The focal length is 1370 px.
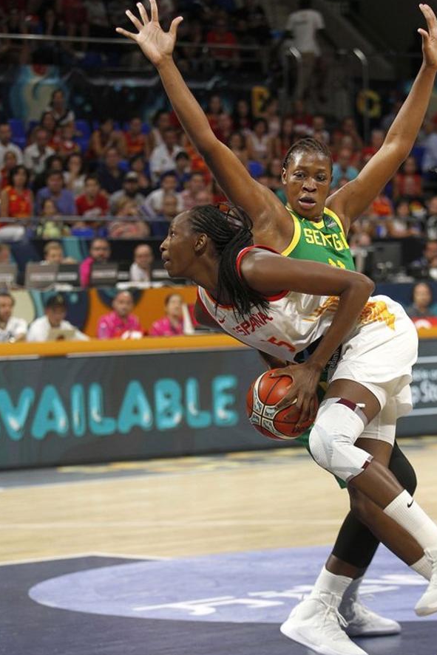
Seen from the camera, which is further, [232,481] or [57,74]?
[57,74]

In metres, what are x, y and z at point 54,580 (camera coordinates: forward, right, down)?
(6.81, -0.82, 1.26)

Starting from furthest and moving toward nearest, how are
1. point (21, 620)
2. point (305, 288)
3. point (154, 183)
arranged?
point (154, 183)
point (21, 620)
point (305, 288)

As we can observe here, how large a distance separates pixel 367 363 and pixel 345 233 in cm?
75

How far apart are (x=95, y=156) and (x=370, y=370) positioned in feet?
41.5

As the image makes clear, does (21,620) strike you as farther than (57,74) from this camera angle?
No

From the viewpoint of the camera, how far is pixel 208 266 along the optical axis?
5.01 m

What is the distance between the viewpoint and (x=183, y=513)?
923 centimetres

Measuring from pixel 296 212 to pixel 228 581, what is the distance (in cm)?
217

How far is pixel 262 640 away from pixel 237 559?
1959mm

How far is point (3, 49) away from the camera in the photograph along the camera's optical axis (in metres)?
17.5

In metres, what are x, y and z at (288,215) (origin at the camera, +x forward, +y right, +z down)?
(5.24, 0.27, -0.43)

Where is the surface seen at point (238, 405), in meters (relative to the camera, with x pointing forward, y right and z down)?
(12.77, 0.19, 0.73)

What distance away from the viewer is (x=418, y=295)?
14.9m

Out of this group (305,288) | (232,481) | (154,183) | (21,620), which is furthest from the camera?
(154,183)

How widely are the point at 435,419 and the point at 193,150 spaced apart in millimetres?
6030

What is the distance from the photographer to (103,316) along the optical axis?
1341cm

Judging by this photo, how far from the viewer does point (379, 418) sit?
16.8ft

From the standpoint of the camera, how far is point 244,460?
12268 millimetres

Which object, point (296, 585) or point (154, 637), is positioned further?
point (296, 585)

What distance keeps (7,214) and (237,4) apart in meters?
8.88

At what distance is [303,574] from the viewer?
677cm

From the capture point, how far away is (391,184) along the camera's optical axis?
66.5ft
